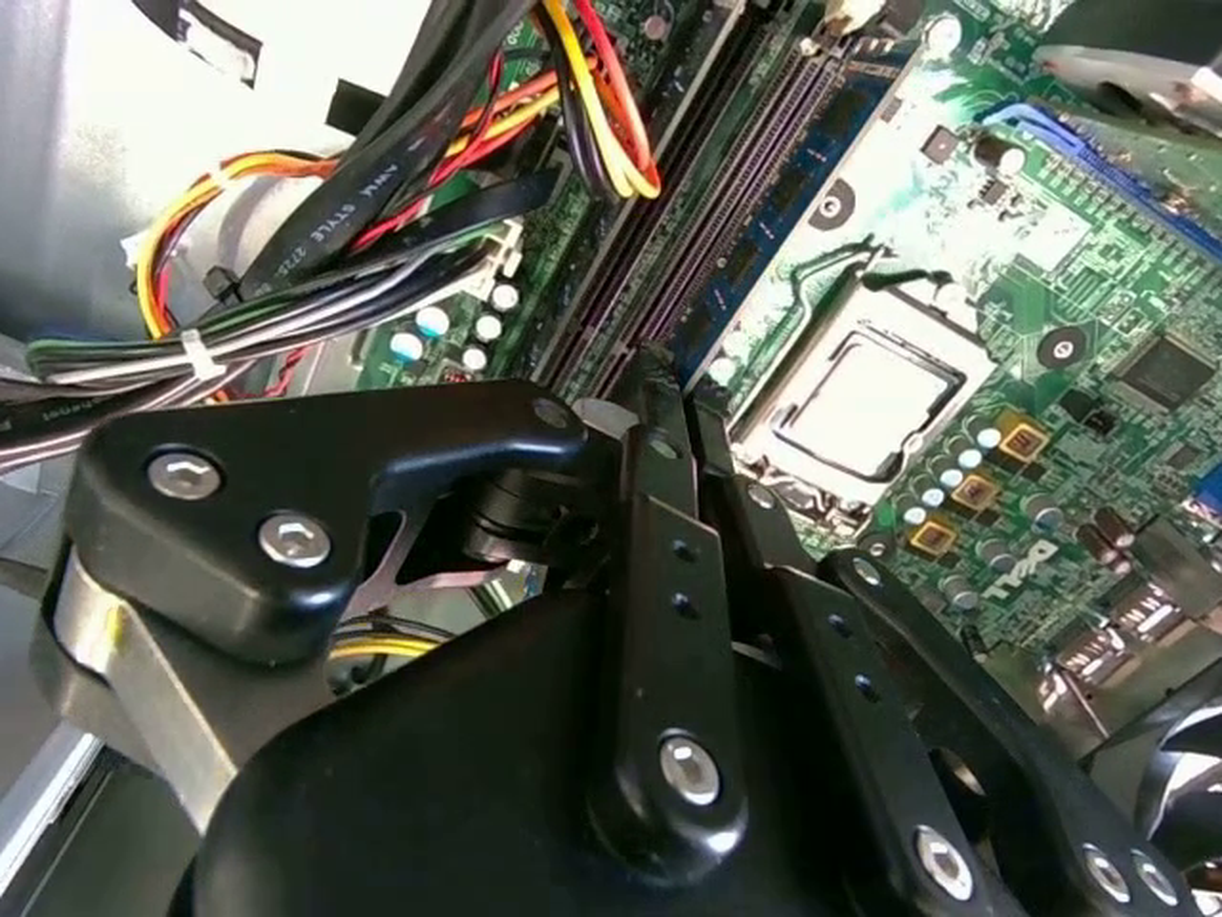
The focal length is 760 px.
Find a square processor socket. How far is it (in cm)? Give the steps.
Position in the image: (884, 373)
Endpoints: (795, 478), (935, 309)
Span in pixels = √((935 − 795)² + (478 − 309)²) = 219 px
Actual span ≈ 5.5 cm
Depth = focal length × actual span / span in pixels = 760 × 5.5 / 219 = 19.1 cm
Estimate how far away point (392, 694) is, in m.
0.066
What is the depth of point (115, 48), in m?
0.170
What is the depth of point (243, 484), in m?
0.074
